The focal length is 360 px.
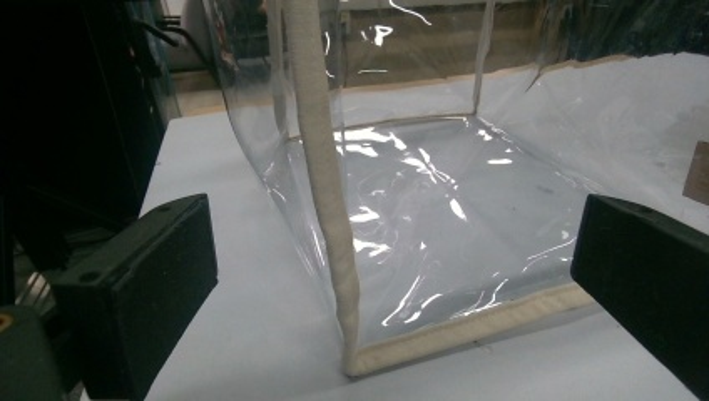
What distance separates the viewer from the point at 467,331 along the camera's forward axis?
15.0 centimetres

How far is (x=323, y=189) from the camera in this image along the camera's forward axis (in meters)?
0.117

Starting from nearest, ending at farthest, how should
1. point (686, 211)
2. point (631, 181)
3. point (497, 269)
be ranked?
point (497, 269), point (686, 211), point (631, 181)

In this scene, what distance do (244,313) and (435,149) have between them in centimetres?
21.5

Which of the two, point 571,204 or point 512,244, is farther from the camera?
point 571,204

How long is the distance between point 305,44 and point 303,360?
12.0 centimetres

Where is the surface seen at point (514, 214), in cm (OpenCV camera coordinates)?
(10.2, 1.0, 22.9)

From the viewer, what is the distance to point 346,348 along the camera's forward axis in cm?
13.6

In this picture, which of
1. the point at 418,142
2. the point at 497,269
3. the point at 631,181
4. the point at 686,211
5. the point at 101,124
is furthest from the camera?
the point at 101,124

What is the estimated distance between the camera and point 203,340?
159 mm

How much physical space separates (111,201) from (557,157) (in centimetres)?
139.8

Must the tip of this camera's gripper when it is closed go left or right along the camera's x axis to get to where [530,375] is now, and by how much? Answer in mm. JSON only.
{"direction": "right", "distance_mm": 57}

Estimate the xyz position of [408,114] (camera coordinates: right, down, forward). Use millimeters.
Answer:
(60, -91, 387)

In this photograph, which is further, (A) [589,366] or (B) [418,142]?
(B) [418,142]

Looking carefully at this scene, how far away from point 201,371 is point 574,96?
49.5 cm

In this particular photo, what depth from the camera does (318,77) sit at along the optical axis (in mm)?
109

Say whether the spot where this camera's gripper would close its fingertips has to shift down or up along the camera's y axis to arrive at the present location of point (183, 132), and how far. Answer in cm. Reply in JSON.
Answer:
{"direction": "up", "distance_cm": 7.5}

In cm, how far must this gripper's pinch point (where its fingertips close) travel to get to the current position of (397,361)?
6.3

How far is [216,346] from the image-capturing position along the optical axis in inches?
6.14

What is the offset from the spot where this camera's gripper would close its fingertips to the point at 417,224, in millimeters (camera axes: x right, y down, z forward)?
(29, 9, 110)

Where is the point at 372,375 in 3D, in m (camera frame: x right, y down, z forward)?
(0.007, 0.068, 0.140)

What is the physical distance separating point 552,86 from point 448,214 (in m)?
0.368

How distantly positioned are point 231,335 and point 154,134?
1.382m

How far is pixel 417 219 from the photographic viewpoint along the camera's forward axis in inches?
8.95

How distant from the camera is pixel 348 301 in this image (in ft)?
0.423

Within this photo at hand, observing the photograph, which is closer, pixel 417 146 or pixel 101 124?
pixel 417 146

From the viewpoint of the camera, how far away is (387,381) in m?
0.136
